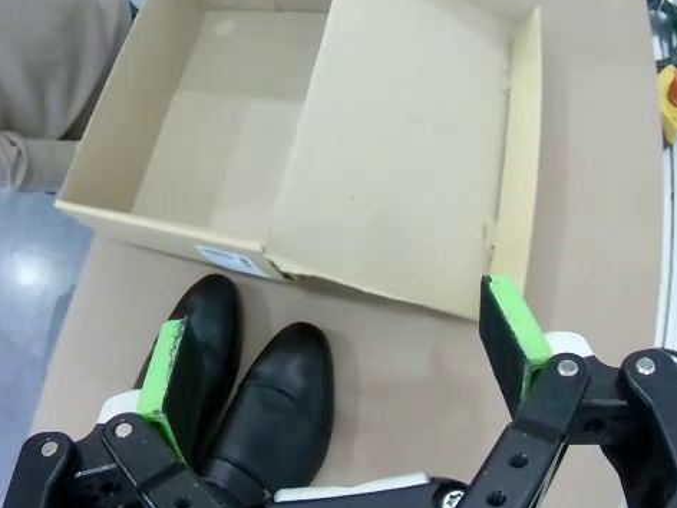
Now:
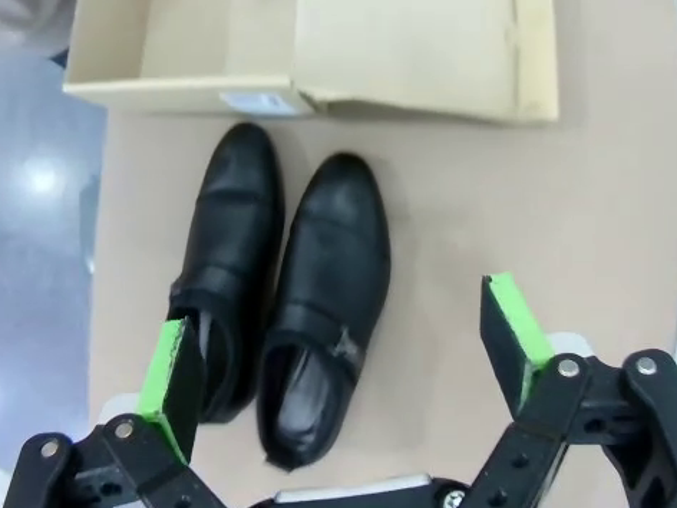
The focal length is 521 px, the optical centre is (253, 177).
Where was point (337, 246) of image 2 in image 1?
[278, 412]
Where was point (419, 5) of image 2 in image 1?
[402, 194]
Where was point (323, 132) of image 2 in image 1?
[290, 299]
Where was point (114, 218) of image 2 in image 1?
[76, 335]
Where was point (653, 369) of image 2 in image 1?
on the gripper
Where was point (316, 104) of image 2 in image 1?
[284, 273]
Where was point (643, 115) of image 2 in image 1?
[611, 323]
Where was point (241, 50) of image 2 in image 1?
[230, 206]
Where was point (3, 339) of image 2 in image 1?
out of view
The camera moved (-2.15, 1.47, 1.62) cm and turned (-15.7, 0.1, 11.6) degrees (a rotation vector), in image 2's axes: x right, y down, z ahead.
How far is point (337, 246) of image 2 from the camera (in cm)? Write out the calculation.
Same point in image 1: (278, 412)
Lens distortion: too large to triangulate
Depth by eye ≈ 41.8 cm
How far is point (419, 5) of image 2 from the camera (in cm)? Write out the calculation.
Same point in image 1: (402, 194)
Lens distortion: too large to triangulate
Depth by eye ≈ 38.9 cm
